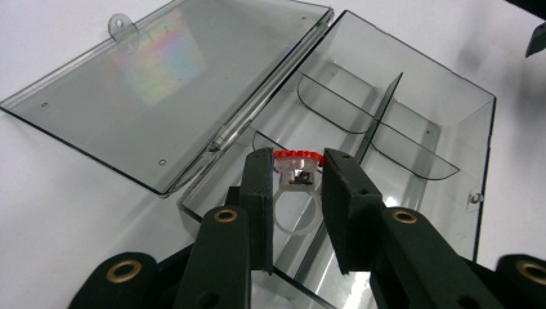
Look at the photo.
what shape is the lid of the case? it's a flat rectangle with a small rounded tab on one edge.
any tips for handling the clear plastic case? go easy on the hinge and don't squeeze the thin walls, since hard plastic like that could crack.
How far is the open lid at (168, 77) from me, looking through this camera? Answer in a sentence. The depth is 191 millimeters.
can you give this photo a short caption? gripper over an open compartment case
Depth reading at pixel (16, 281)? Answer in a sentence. The camera is 122 millimeters from pixel (16, 281).
